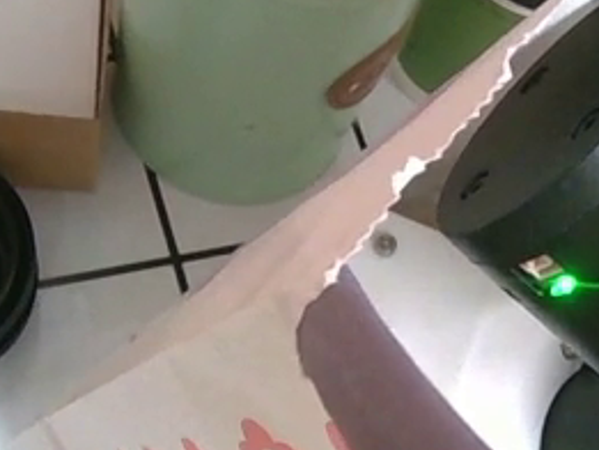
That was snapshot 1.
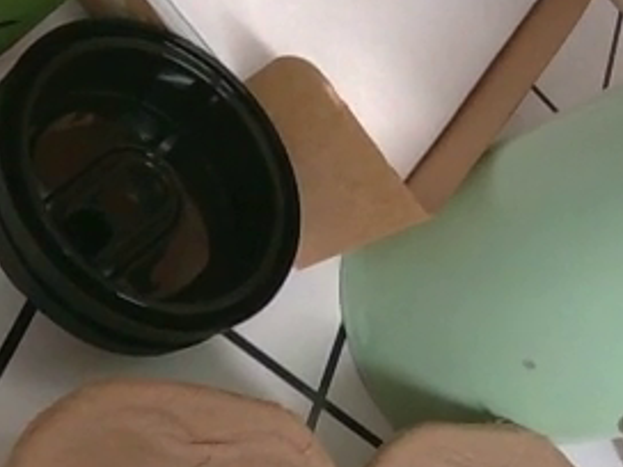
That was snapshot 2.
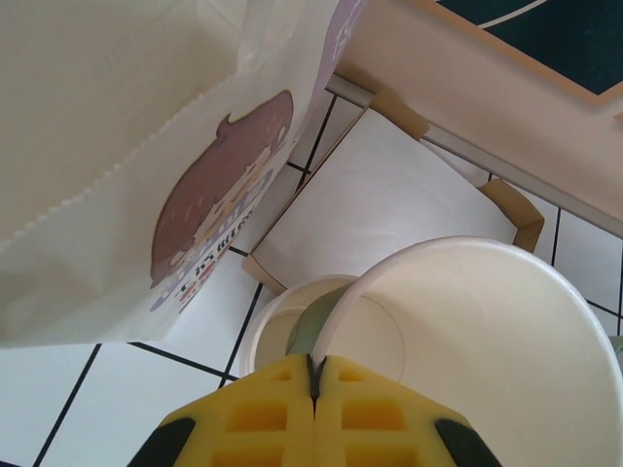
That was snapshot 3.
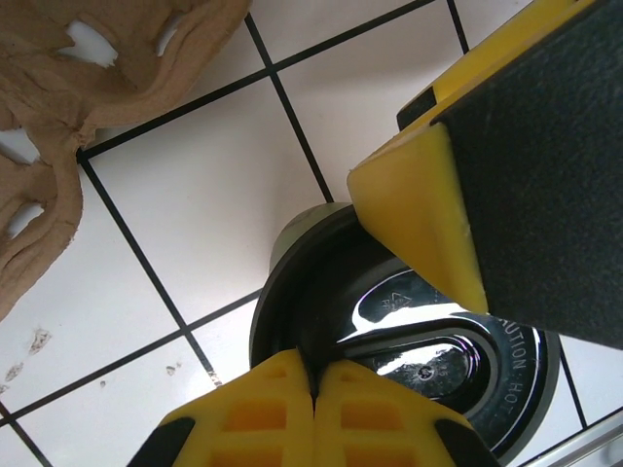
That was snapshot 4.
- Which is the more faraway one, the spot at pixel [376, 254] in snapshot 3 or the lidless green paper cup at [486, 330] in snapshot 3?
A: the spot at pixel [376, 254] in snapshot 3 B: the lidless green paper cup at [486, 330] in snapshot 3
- A
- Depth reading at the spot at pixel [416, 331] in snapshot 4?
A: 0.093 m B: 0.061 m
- A
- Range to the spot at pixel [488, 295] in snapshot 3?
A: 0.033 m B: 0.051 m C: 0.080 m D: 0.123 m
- D
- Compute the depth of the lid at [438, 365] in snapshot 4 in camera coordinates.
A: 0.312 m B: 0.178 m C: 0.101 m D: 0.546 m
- C
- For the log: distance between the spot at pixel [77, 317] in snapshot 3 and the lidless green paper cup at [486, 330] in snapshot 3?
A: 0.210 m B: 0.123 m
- B
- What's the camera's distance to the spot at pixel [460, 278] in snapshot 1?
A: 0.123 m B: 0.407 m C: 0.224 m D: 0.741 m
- C
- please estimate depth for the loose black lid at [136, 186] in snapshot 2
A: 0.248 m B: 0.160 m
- A
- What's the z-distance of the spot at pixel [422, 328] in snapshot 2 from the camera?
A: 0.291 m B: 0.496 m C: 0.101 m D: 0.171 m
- A
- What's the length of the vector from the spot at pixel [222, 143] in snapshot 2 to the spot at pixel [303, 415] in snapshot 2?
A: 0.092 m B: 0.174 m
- A
